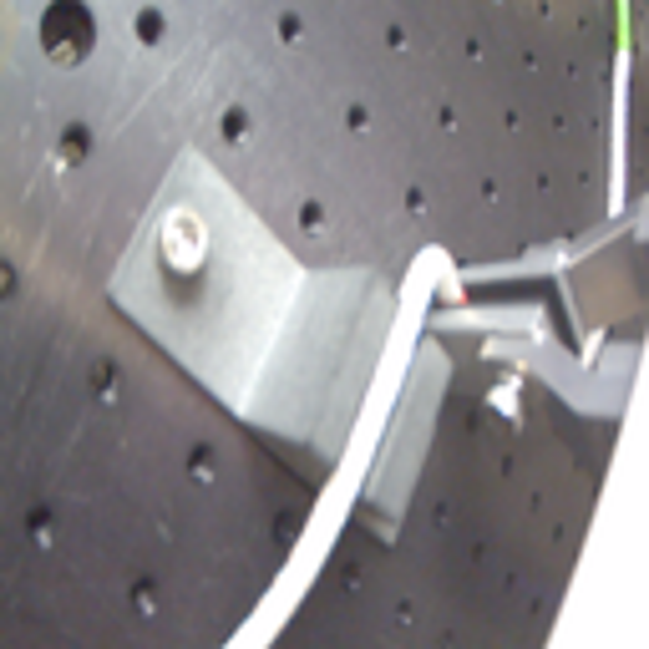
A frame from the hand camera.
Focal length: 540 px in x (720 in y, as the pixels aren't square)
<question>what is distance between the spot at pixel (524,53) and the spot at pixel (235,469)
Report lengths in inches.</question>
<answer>6 inches</answer>
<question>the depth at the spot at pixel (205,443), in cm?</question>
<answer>11 centimeters</answer>
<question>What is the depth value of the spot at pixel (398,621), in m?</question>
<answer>0.14 meters</answer>
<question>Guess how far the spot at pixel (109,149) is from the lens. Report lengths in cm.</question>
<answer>9 centimeters</answer>
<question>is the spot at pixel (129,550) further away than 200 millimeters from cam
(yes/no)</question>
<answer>No</answer>
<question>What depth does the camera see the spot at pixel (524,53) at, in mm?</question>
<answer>171 millimeters</answer>
